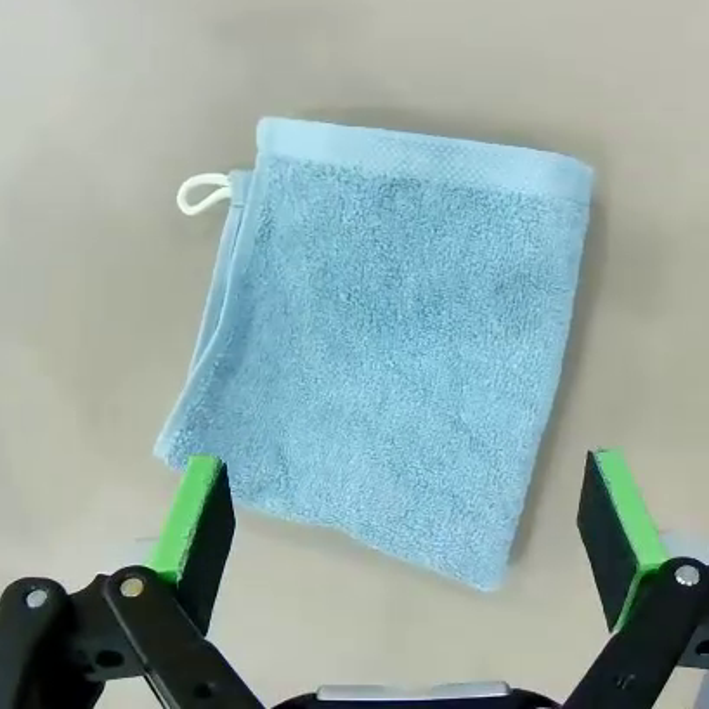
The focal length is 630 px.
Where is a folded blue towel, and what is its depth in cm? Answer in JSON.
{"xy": [392, 345], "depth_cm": 27.4}
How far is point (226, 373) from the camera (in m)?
0.287
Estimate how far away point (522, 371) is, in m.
0.254
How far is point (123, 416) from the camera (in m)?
0.355
